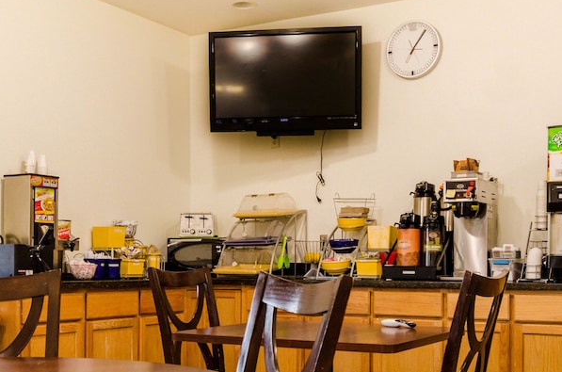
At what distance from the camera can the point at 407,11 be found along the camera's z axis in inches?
231

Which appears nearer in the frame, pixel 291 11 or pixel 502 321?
pixel 502 321

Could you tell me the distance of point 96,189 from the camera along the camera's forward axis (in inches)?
223

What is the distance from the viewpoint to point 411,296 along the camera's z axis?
485cm

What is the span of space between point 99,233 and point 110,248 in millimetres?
129

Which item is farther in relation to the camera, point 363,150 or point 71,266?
point 363,150

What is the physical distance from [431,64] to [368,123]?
625mm

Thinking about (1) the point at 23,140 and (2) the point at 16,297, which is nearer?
(2) the point at 16,297

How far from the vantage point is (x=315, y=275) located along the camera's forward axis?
18.1 ft

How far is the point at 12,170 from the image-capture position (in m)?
5.01

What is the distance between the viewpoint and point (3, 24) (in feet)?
16.5

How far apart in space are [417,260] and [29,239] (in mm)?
2376

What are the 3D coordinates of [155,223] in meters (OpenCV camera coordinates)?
(-0.97, 0.29, 6.25)

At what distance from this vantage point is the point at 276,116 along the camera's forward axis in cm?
598

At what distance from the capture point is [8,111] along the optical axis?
501cm

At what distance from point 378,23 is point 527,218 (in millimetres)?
1784

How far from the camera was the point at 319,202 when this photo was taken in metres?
6.12

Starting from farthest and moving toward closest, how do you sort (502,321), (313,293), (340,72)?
(340,72), (502,321), (313,293)

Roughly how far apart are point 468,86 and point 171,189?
7.97 feet

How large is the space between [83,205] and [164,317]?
2.29 metres

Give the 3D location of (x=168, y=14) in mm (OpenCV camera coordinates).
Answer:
(-861, -1304, 6156)

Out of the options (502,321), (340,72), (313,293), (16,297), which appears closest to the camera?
(313,293)

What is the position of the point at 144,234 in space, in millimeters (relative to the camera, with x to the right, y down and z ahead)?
(-1039, 365, 6118)
